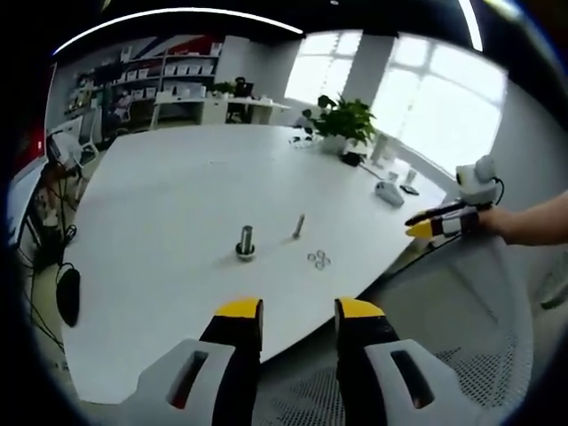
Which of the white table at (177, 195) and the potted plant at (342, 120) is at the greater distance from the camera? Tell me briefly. The potted plant is deeper.
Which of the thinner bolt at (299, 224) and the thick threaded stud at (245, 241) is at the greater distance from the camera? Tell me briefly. The thinner bolt is deeper.
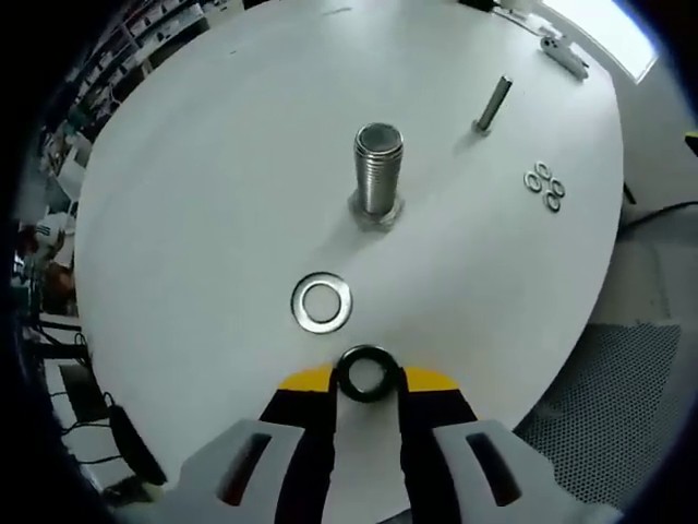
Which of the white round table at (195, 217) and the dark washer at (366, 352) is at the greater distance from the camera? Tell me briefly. The white round table is deeper.
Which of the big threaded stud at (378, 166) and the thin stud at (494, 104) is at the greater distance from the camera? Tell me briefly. The thin stud is deeper.
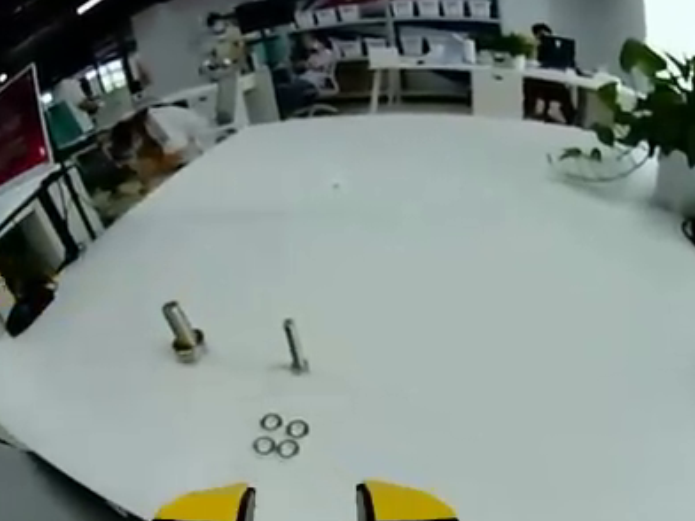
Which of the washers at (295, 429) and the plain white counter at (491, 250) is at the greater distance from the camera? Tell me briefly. The plain white counter is deeper.
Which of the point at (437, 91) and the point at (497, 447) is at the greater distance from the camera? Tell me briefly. The point at (437, 91) is deeper.
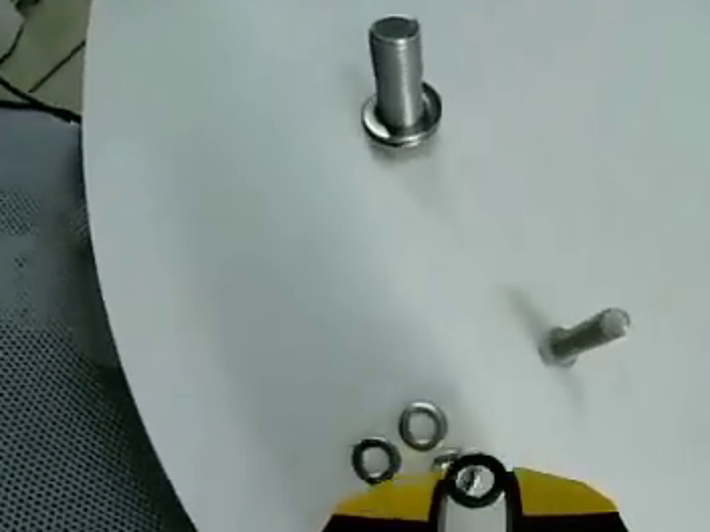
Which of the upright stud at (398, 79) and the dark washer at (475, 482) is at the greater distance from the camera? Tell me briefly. The upright stud is deeper.
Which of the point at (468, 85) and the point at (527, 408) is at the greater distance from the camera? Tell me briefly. The point at (468, 85) is deeper.
